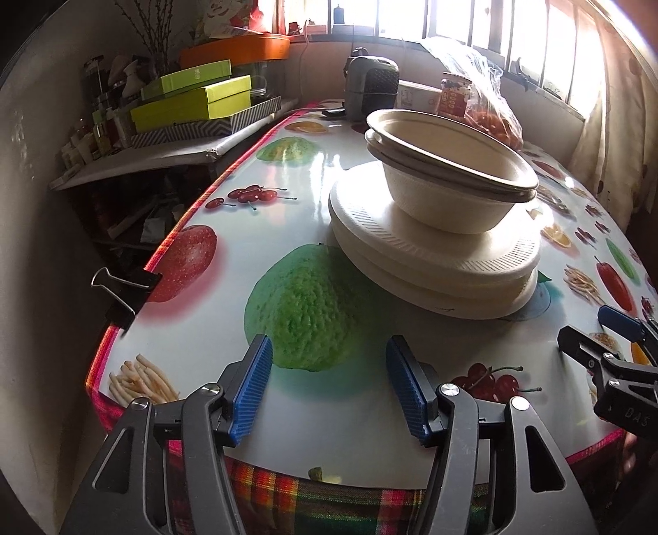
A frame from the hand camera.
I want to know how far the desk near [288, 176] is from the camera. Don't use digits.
Twenty-five centimetres.
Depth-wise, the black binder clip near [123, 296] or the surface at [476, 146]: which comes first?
The black binder clip near [123, 296].
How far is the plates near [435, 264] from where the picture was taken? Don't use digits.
Thirteen centimetres.
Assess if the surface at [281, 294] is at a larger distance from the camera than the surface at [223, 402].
Yes.
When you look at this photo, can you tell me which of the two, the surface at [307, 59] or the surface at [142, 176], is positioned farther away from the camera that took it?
The surface at [142, 176].
